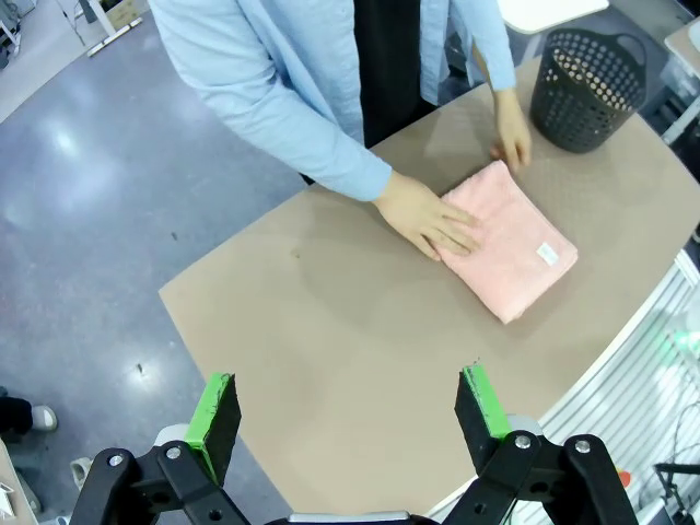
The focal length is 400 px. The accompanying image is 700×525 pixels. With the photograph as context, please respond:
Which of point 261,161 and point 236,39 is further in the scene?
point 261,161

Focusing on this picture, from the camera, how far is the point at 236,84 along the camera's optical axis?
0.449m

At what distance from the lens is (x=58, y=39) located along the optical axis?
2026 millimetres

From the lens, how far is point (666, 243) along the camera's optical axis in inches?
27.09

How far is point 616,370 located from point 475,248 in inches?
19.42

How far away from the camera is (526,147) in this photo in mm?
669

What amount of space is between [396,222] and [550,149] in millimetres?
433

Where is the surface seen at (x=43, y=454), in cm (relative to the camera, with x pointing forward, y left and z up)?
(135.7, 148.2, -89.9)

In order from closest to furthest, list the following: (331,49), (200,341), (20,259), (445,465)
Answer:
(331,49) < (445,465) < (200,341) < (20,259)

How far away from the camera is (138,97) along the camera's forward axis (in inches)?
77.61

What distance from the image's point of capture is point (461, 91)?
65.48 inches

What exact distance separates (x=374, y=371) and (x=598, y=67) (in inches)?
32.36

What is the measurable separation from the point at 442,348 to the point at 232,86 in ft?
1.677

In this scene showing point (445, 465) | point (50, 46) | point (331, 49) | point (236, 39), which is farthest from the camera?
point (50, 46)

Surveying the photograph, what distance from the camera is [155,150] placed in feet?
6.048

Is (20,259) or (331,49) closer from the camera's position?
(331,49)

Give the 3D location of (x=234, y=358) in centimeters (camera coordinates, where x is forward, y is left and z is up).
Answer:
(64.9, 19.5, -15.2)

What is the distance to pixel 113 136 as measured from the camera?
1.895 meters

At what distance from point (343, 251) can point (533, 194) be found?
0.399m

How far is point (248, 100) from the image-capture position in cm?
46.6

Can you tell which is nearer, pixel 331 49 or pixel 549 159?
pixel 331 49

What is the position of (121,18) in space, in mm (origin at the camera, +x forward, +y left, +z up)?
(2134, 1650, 1830)

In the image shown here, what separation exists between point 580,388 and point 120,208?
2.015 meters
